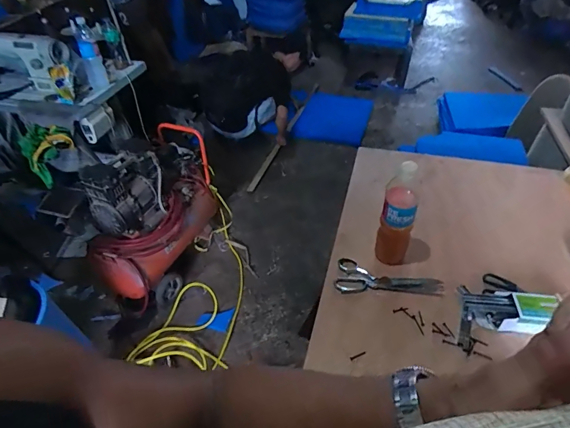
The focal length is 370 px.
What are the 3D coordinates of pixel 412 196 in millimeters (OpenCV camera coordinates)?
(279, -39, 805)

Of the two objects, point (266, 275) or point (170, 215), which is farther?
point (266, 275)

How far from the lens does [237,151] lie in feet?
7.391

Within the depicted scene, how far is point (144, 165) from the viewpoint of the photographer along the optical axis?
4.695 feet

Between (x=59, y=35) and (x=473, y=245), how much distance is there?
1.968 meters

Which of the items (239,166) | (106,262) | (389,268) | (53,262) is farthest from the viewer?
(239,166)

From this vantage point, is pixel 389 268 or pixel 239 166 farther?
pixel 239 166

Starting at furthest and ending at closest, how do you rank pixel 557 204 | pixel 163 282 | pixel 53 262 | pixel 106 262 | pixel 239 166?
pixel 239 166 > pixel 53 262 > pixel 163 282 > pixel 106 262 > pixel 557 204

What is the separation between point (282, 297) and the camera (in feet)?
5.461

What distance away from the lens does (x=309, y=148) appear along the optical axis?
2363 millimetres

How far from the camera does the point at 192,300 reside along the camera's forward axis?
5.306 feet

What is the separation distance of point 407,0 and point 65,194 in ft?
8.019

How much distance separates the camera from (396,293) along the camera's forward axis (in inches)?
33.07

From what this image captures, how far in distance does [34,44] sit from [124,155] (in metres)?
0.625

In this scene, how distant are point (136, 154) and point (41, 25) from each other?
0.978m

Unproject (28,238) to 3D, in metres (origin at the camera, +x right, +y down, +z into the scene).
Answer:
(-1.344, 0.126, 1.933)

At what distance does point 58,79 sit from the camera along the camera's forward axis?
56.59 inches

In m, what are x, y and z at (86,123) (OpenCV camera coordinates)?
(-0.817, -0.373, 1.522)

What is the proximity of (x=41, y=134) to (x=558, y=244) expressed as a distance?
1.869 meters

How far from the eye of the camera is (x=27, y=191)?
2.065 metres

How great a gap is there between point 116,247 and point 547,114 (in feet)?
6.138

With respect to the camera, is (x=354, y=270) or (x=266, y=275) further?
(x=266, y=275)

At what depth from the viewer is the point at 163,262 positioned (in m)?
1.632
